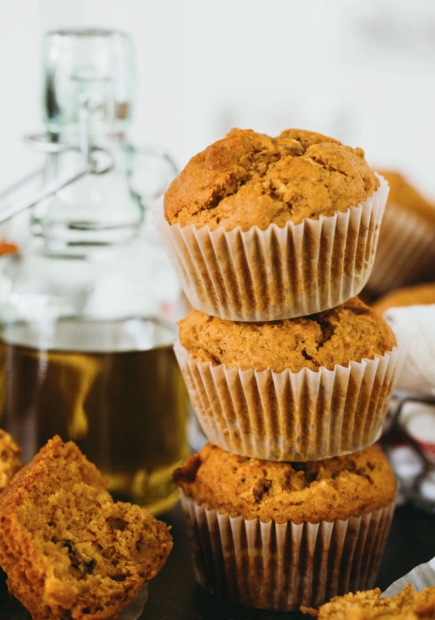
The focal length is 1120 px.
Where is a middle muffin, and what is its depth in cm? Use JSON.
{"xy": [290, 381], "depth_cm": 34.6}
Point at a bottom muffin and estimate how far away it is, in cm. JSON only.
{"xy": [285, 525], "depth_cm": 35.4}
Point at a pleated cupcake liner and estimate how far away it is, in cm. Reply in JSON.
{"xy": [277, 262], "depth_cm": 33.9}
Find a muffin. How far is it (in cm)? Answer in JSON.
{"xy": [273, 225], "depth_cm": 32.9}
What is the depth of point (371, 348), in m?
0.355
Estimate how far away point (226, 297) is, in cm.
35.1
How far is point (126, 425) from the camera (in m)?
0.418
